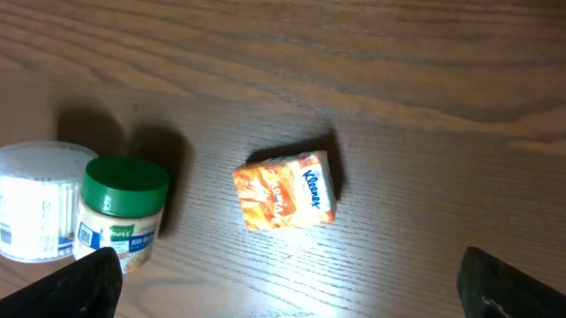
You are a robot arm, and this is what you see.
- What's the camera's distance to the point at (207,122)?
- 0.287 m.
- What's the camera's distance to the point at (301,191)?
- 0.246 m.
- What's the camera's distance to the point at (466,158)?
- 0.241 m.
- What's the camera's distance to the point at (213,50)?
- 0.270 m.
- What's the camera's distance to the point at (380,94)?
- 0.245 m.
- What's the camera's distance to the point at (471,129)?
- 0.235 m.
